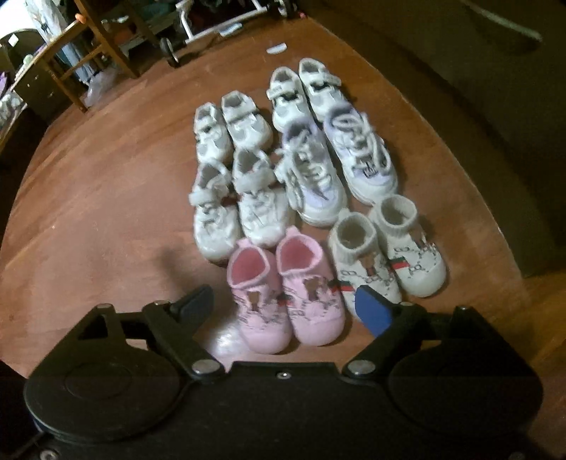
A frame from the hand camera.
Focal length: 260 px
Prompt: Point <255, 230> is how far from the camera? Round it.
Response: about 33 cm

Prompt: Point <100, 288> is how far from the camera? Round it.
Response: about 36 cm

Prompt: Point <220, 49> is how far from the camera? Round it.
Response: about 67 cm

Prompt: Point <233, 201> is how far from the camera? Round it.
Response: about 36 cm

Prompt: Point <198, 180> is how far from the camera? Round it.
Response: about 37 cm

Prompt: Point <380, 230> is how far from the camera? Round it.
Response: about 27 cm

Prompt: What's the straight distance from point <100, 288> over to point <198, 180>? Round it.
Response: about 25 cm

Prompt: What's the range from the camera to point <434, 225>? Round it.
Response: about 30 cm

